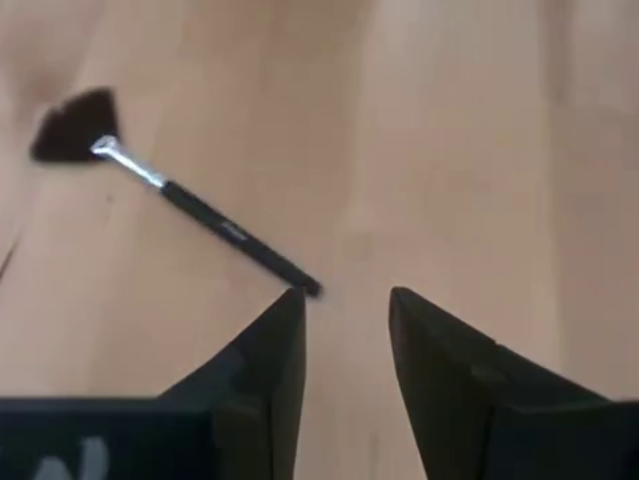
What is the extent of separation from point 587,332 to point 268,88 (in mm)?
163

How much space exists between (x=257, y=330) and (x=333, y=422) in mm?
91

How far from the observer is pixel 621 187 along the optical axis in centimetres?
19.3

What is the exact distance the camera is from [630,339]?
0.571ft

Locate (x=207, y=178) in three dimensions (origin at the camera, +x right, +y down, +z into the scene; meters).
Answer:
(-0.046, -0.025, 0.174)

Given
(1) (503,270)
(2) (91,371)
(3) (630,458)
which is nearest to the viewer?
(3) (630,458)

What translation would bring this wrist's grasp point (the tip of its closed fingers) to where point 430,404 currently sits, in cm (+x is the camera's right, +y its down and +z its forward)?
(1.5, 1.2, -2.9)

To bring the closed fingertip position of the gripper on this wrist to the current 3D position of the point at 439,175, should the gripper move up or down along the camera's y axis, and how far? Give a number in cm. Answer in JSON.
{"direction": "up", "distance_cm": 4.5}

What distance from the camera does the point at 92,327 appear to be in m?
0.154

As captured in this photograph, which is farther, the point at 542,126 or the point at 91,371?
the point at 542,126

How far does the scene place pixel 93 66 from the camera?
0.597 ft

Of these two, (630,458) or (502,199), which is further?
(502,199)

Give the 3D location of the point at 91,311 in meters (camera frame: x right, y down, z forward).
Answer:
(-0.084, 0.026, 0.155)

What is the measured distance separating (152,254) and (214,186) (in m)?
0.036

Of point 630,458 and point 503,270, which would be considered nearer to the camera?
point 630,458

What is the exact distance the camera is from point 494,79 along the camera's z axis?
20.0 cm

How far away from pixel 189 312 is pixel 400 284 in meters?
0.081

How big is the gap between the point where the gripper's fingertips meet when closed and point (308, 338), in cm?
5.5

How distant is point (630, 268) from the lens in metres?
0.182

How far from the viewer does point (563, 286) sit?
177 mm

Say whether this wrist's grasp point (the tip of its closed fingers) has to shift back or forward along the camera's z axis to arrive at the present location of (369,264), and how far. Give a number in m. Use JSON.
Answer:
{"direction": "forward", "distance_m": 0.062}

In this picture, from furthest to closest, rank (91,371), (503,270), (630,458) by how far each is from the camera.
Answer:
(503,270) > (91,371) > (630,458)

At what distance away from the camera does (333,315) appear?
6.47 inches

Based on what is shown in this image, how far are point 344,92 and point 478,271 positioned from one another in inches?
3.71

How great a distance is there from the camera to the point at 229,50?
19.0cm

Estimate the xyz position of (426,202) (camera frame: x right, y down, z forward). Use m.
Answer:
(0.044, -0.016, 0.181)

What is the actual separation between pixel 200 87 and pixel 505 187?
0.137 m
